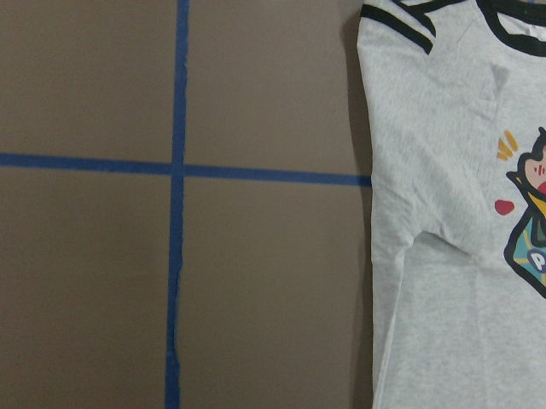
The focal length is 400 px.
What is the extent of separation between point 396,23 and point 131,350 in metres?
0.36

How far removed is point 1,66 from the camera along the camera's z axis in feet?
0.94

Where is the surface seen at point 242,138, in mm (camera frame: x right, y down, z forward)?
(-25, -56, 323)

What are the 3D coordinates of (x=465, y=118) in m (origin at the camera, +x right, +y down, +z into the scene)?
(0.189, -0.088, 0.391)

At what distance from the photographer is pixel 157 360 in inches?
10.58

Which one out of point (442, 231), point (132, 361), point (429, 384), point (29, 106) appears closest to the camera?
point (132, 361)

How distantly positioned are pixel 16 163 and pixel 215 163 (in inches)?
5.43

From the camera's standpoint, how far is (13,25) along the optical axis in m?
0.30

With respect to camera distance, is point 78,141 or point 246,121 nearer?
point 78,141

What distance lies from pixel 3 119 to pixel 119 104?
0.08 meters

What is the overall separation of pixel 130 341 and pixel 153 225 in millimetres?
81

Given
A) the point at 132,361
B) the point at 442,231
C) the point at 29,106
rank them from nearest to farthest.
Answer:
the point at 132,361
the point at 29,106
the point at 442,231

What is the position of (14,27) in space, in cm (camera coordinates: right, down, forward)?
(-19.4, -13.5, 29.5)

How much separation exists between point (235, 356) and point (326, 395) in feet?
0.25

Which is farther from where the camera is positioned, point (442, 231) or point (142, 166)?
point (442, 231)

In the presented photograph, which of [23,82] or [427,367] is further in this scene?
[427,367]

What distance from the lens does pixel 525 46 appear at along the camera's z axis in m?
0.44

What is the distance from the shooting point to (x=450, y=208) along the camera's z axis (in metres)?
0.34

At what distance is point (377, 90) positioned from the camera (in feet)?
1.19

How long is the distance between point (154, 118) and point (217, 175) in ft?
0.21

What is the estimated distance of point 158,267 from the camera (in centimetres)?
28.4

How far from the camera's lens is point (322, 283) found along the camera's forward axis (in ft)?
1.03

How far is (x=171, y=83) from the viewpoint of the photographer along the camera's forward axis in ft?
1.04
